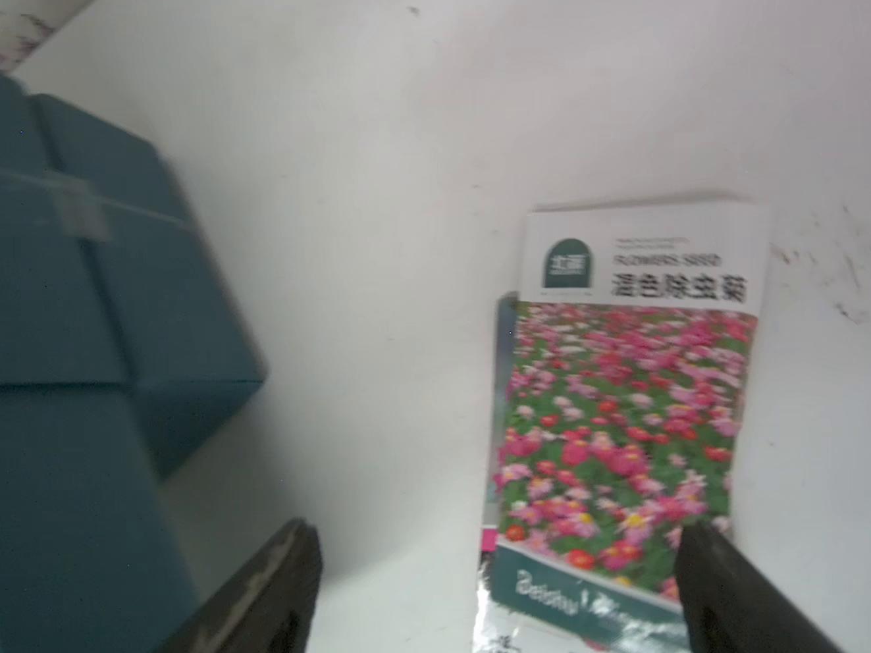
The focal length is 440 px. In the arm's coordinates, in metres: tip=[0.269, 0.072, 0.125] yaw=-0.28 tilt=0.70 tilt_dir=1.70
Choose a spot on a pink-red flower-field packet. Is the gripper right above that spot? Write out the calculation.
Pink-red flower-field packet: pixel (627, 413)
Where the gripper would land: (566, 459)
Gap right in the image ≈ 0.026 m
Gap up in the image ≈ 0.020 m
Image right, in the arm's axes = (cos(yaw), sin(yaw)) = (cos(-0.28), sin(-0.28)) = (0.961, -0.276)
Image up, in the arm's axes = (-sin(yaw), cos(yaw)) = (0.276, 0.961)
Move = gap right · image right + gap up · image up = 0.026 · (0.961, -0.276) + 0.020 · (0.276, 0.961) = (0.031, 0.012) m
Target = tip + move = (0.269, 0.072) + (0.031, 0.012) = (0.300, 0.084) m
Length of the move = √(0.031² + 0.012²) = 0.033 m
Lined up (within 0.02 m)? 0.033 ≥ 0.02, so no
